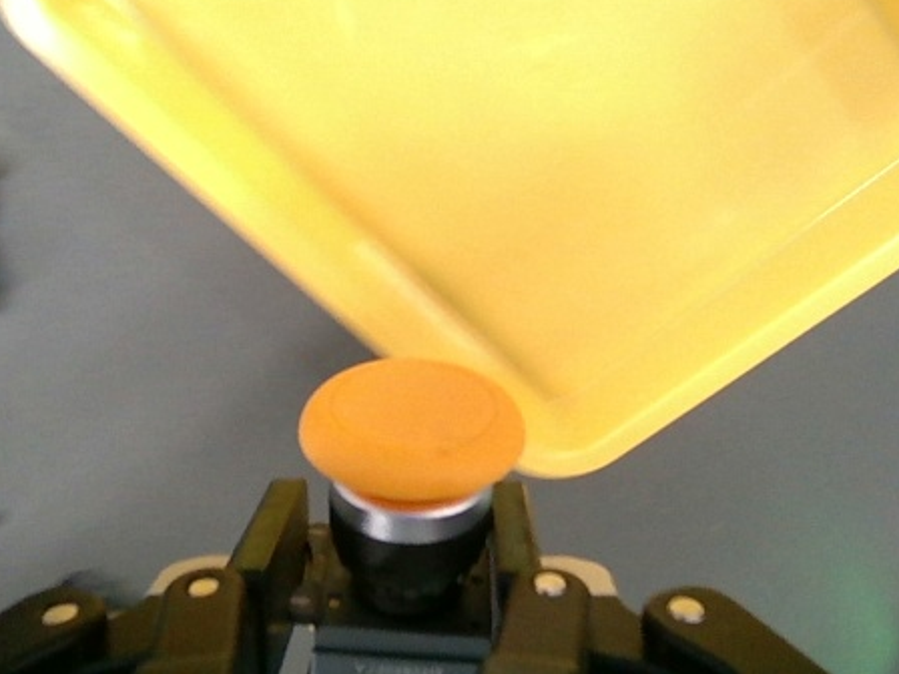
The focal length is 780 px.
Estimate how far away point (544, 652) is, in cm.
10.1
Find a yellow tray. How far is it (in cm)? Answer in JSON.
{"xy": [582, 77], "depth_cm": 31.4}
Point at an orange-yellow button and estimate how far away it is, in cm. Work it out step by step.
Location: (406, 430)
Endpoints: (300, 432), (522, 432)
Apparent size = 522 - 300 = 222 px
Actual size ≈ 3.8 cm
Distance from the camera = focal length · actual size / apparent size = 780 · 3.8 / 222 = 13.4 cm
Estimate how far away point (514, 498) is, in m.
0.15
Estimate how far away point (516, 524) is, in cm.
14.0
